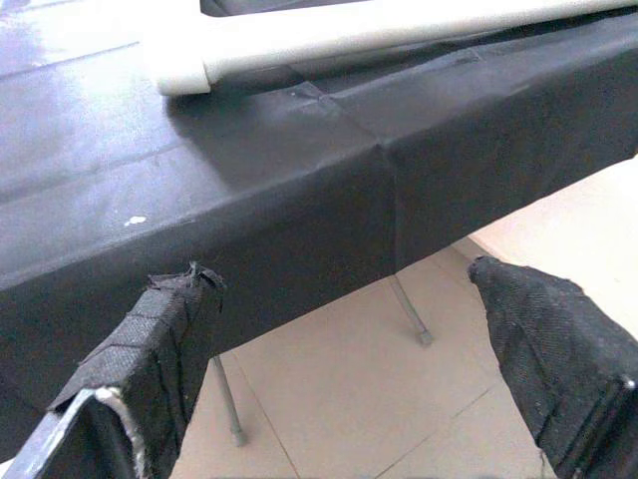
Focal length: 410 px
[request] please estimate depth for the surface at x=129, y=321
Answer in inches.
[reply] 2.9 in
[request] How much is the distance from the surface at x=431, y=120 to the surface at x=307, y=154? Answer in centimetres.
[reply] 7.8 cm
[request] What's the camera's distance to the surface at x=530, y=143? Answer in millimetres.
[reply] 276 mm
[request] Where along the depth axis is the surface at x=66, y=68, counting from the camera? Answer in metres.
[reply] 0.315 m
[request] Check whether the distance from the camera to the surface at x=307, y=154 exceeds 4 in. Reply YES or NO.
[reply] YES
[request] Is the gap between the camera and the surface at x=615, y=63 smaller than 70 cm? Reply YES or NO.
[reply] YES
